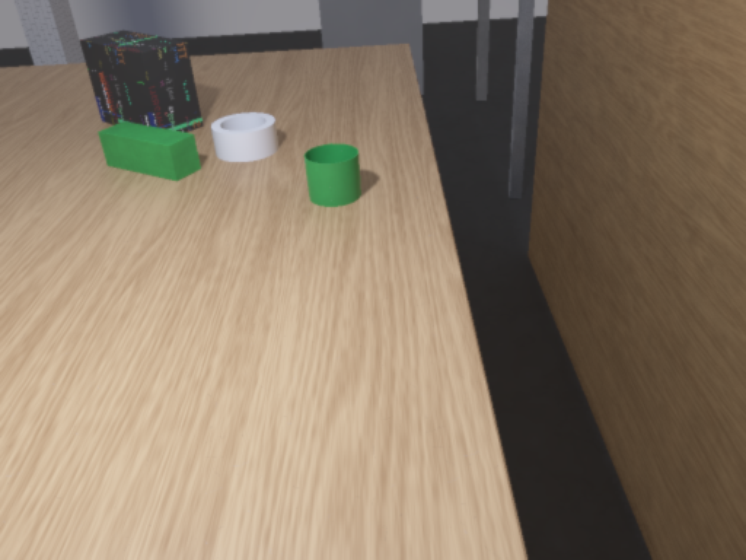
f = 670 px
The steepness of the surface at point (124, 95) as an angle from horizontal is 90°.
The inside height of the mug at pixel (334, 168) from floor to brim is 6.2 cm.
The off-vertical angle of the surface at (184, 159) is 0°.
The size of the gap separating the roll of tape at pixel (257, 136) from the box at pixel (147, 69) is 11.6 cm.
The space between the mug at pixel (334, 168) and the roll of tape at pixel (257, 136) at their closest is 14.6 cm.
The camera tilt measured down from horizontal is 32°.
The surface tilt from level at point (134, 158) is 90°.
